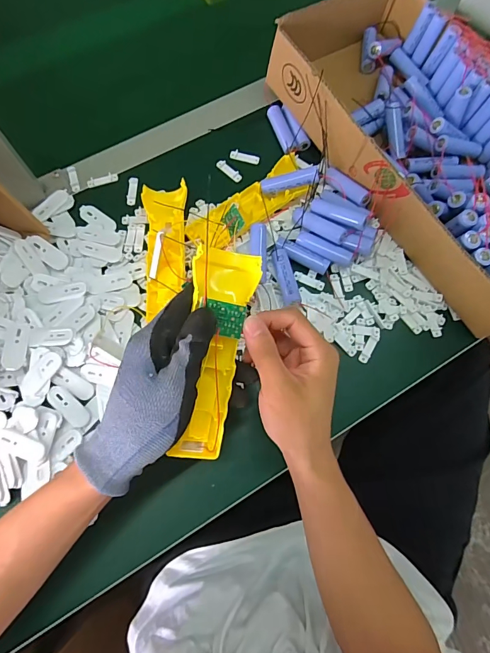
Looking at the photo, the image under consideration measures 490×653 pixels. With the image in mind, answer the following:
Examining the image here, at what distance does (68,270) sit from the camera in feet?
1.372

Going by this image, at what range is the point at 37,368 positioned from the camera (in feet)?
1.226

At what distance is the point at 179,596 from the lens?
45.1cm

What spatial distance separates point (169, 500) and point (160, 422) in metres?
0.175

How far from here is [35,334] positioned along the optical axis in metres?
0.378

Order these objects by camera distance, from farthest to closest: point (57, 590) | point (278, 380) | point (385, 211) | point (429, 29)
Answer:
1. point (429, 29)
2. point (385, 211)
3. point (57, 590)
4. point (278, 380)

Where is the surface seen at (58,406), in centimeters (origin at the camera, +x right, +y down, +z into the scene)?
(-18.4, 7.9, 38.0)

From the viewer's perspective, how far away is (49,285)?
404 mm

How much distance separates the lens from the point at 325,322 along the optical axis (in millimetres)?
420

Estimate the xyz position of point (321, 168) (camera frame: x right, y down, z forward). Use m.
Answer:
(0.093, -0.192, 0.467)

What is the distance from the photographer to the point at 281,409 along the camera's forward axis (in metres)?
0.286

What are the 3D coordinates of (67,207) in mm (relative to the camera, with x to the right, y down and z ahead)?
(-209, -139, 451)

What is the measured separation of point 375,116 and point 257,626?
1.899 ft

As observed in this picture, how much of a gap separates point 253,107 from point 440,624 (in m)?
0.668

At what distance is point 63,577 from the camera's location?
346 mm

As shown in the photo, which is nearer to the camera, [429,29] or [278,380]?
[278,380]

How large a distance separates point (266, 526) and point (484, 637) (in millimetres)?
925

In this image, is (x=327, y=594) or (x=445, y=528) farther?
(x=445, y=528)

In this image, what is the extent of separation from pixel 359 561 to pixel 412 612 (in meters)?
0.079

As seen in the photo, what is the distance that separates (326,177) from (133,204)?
0.761 ft

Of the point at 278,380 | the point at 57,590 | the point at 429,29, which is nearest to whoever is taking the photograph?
the point at 278,380

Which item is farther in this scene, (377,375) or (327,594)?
(377,375)

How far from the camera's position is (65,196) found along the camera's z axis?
0.450 m
